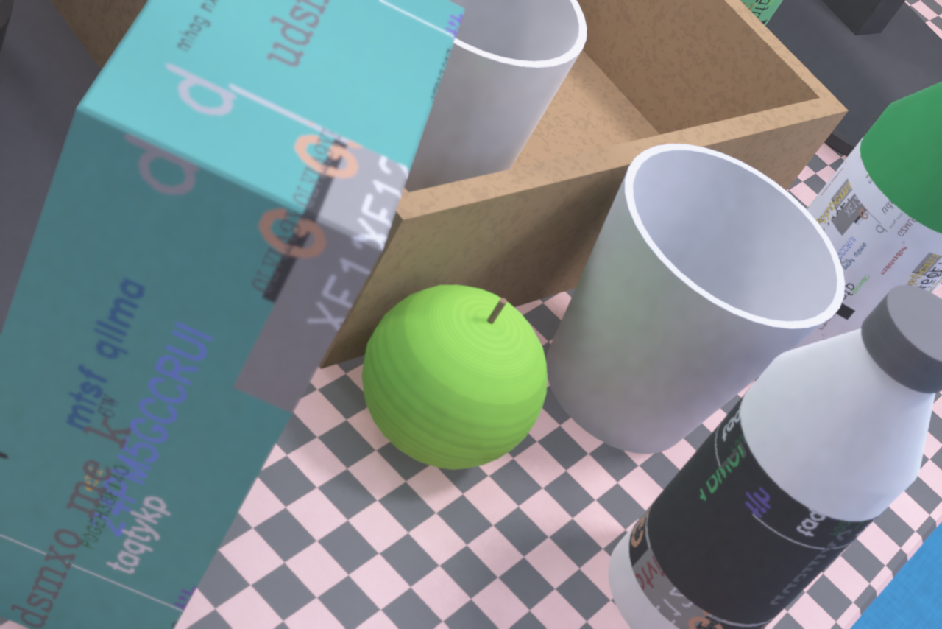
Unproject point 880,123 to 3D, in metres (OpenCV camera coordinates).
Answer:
(0.155, -0.072, 0.584)

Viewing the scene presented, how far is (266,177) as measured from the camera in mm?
314

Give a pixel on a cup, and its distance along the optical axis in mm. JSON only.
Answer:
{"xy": [667, 331], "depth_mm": 520}

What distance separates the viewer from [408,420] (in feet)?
1.619

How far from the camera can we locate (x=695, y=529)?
48.5 centimetres

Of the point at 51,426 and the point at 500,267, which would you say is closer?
the point at 51,426

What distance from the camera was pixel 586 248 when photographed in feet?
1.967

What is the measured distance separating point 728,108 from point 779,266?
0.468ft

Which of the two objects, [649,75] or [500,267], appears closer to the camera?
[500,267]

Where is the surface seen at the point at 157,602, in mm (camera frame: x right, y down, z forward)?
(-82, 75, 404)

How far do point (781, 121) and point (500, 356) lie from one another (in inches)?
7.98

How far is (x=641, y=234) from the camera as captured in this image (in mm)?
512

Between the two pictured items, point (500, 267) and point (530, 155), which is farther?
point (530, 155)

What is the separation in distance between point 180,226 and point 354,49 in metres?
0.066

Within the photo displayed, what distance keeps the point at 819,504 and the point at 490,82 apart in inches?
7.02

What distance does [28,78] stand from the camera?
0.570 m

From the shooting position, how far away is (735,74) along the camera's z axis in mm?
687

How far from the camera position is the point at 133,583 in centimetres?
40.1
